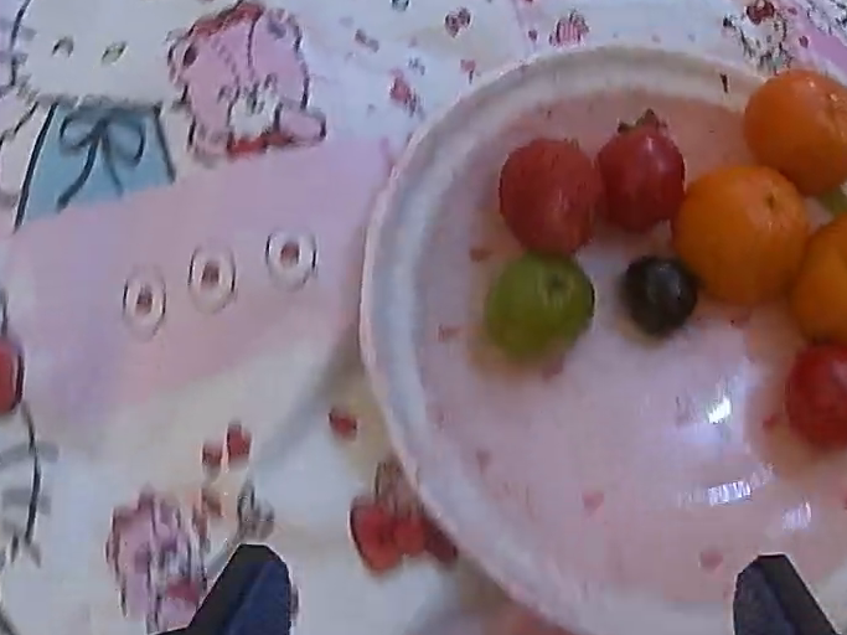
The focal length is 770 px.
For the red cherry tomato @ (831, 396) to end up where the green grape @ (537, 305) is, the camera-frame move is 4 inches left, 1 inch up and 1 inch back.
Left/right direction to push the white bowl @ (382, 315) to the red cherry tomato @ (831, 396): right.
